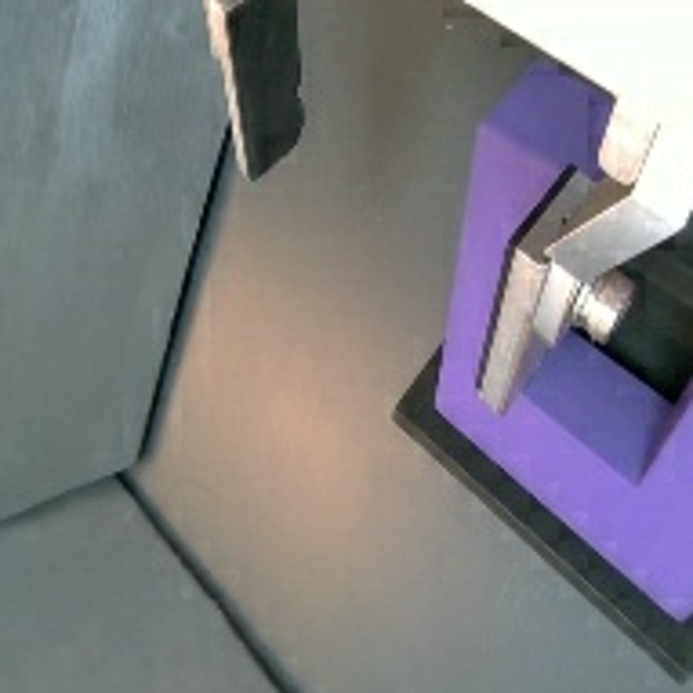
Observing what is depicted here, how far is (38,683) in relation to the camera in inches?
12.22

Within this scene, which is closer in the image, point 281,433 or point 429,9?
point 429,9

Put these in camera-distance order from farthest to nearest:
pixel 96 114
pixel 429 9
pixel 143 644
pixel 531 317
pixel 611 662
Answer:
pixel 143 644 > pixel 96 114 > pixel 429 9 > pixel 611 662 > pixel 531 317

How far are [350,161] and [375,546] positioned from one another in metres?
0.141

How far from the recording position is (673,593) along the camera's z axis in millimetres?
180

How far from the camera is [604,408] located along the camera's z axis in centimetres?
18.3

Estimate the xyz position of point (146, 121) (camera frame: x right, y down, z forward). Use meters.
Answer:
(-0.103, -0.087, 0.293)

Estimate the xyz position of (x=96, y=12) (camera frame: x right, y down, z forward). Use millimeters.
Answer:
(-121, -121, 275)

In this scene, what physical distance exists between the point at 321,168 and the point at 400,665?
0.615ft

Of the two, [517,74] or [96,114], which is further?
[96,114]

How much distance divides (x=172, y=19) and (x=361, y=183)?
0.369 ft

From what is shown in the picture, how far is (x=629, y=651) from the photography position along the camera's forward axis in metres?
0.221

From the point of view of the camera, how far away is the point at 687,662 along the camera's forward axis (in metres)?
0.179

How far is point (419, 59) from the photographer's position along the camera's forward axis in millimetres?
254

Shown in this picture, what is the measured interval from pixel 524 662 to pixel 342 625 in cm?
9.2

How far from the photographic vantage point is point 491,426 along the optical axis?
8.05 inches

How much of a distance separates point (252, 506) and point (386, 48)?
0.628 feet

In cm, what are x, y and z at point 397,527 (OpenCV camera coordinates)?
(2.4, 6.5, 27.0)

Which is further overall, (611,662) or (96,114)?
(96,114)

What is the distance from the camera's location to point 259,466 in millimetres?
311

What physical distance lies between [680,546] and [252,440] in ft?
0.691

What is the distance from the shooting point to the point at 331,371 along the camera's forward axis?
28.4 cm

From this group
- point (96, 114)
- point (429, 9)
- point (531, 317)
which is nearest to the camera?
point (531, 317)
